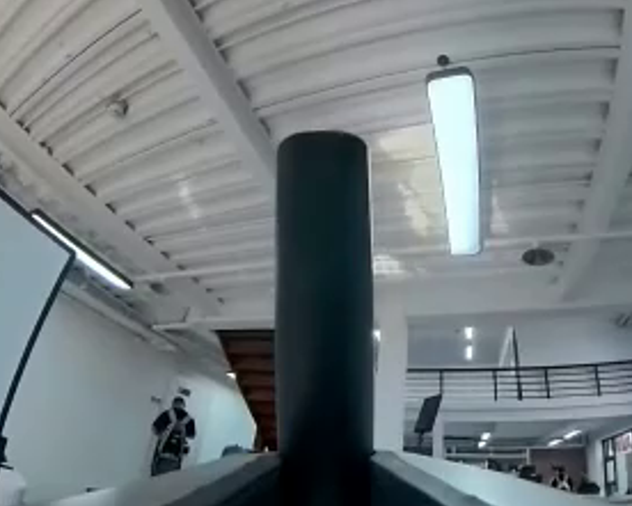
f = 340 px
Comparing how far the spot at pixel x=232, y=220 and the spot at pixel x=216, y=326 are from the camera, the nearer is the spot at pixel x=232, y=220.
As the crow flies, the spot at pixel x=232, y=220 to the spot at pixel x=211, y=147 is 2.3 ft.
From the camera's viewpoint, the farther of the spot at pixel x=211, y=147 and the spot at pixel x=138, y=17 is the spot at pixel x=211, y=147.
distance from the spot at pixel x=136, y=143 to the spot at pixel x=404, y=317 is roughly 8.4 ft
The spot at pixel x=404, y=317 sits 9.9 ft from the camera.
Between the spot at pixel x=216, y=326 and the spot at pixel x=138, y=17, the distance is 10.5 ft.
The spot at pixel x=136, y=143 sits 7.0 ft from the camera.
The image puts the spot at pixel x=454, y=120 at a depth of 4.4 ft.
